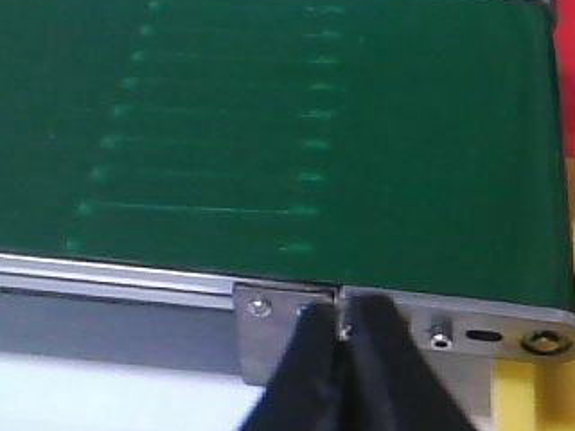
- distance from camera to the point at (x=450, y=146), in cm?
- Approximately 31.5 cm.
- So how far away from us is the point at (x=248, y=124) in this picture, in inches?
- It's 12.7 in away.
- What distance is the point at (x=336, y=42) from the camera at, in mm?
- Somewhere near 346 mm.
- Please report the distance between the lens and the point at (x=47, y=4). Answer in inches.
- Depth: 14.2 in.
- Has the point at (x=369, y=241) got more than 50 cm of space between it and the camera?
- nope
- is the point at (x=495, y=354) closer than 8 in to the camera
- nope
